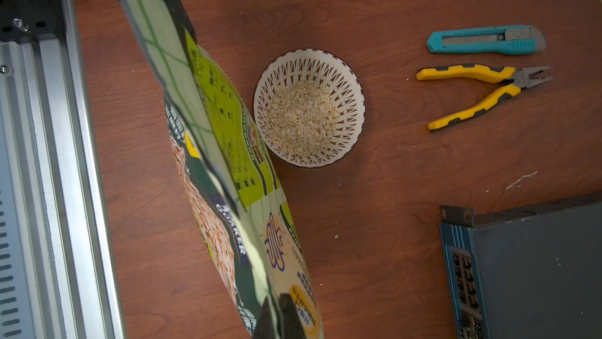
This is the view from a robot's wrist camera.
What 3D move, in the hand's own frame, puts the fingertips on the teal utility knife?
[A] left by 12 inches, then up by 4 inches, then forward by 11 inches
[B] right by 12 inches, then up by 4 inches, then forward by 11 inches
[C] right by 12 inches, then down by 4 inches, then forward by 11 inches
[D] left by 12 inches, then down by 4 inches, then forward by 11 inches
[B] right by 12 inches, then up by 4 inches, then forward by 11 inches

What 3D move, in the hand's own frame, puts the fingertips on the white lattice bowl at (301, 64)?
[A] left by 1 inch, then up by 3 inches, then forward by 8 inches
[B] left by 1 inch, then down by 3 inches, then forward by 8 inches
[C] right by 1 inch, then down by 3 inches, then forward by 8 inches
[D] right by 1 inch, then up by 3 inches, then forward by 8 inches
[D] right by 1 inch, then up by 3 inches, then forward by 8 inches

